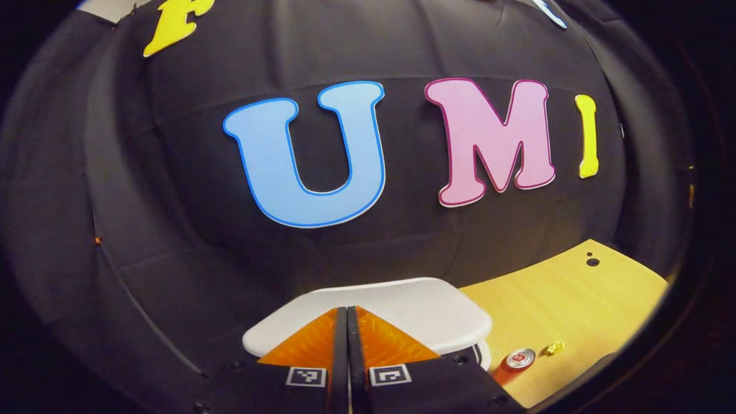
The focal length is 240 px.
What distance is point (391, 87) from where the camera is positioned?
1.342 feet

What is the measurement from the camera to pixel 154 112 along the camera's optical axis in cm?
35.0

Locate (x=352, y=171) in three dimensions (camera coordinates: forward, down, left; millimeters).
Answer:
(460, -79, 31)

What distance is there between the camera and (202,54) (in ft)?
1.06

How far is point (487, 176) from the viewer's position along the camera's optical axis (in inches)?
19.09

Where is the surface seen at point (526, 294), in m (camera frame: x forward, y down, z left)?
(0.527, 0.298, -0.470)

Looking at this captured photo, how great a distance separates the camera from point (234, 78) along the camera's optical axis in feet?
1.19

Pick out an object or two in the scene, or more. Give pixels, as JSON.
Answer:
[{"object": "pop can", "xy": [517, 362]}, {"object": "small yellowish crumpled paper", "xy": [555, 348]}, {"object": "white lid", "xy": [403, 311]}, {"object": "desktop", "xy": [578, 302]}]

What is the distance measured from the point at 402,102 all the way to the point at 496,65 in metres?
0.27

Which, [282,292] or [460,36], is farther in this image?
[282,292]

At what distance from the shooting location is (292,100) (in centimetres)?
39.7

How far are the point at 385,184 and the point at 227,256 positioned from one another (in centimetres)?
45.3

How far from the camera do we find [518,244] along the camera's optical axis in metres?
0.57

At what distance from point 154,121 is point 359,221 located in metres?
0.59

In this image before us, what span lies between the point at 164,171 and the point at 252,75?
0.34 metres

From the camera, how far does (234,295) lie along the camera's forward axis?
57.2 centimetres

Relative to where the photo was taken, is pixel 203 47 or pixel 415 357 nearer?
pixel 415 357
